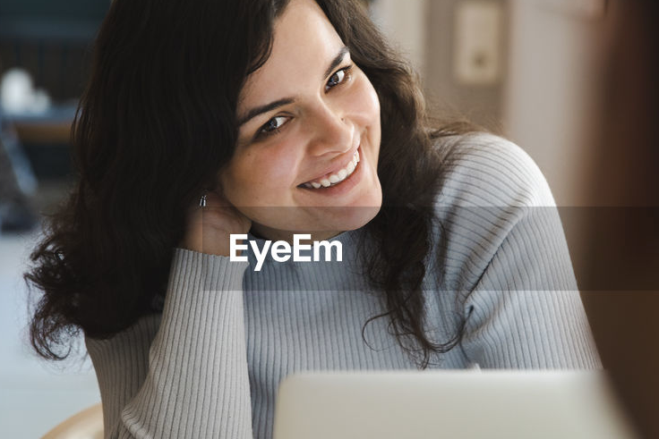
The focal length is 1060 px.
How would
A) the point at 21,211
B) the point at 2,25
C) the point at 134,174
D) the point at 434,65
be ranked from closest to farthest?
the point at 134,174
the point at 434,65
the point at 21,211
the point at 2,25

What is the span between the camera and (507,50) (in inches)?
81.9

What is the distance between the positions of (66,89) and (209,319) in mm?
4213

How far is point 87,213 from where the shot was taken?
3.13ft

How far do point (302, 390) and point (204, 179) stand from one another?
366 millimetres

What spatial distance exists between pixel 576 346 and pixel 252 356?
2.00 ft

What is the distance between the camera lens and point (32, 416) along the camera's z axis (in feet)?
8.00

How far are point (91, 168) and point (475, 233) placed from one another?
1.11ft

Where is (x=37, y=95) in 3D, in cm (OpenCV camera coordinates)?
(-129, -55, 472)

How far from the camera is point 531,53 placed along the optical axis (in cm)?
190

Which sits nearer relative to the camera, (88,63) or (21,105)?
(88,63)

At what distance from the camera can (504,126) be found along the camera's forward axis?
203cm

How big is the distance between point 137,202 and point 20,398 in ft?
5.93

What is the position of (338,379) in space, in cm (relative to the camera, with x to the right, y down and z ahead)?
(0, 8, 53)

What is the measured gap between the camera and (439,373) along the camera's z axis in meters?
0.52

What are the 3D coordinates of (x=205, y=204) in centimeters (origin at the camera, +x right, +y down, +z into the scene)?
(-11, -1, 93)

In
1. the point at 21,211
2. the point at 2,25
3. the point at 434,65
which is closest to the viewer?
the point at 434,65

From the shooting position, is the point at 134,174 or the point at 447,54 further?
the point at 447,54

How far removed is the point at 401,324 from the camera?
904 millimetres

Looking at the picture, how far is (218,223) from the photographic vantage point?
0.94 metres

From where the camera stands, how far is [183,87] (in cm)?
81

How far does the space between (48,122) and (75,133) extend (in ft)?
12.3
